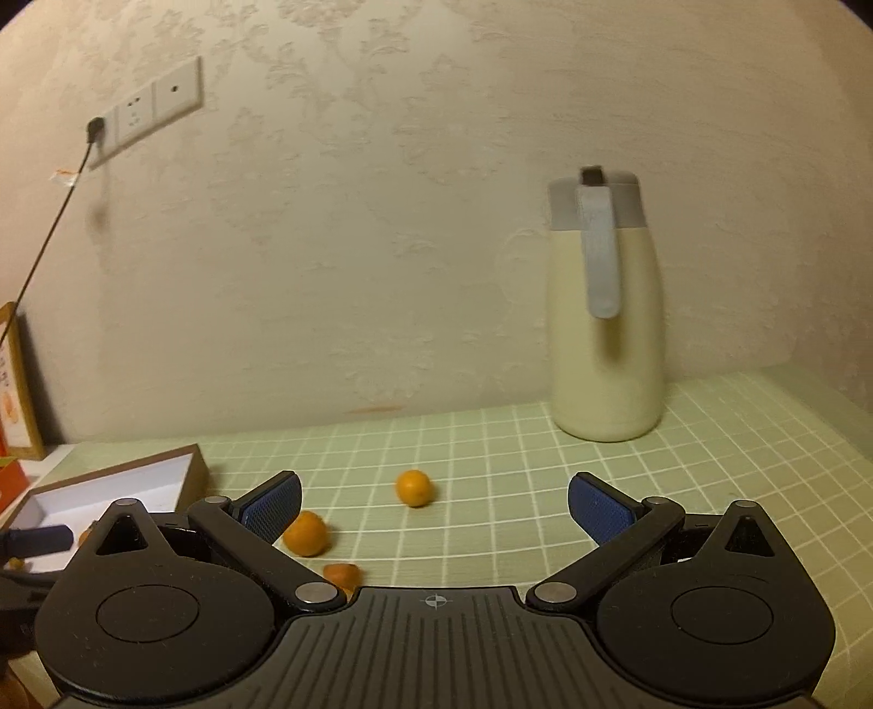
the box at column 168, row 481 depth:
42.9 cm
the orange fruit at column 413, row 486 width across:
3.3 cm
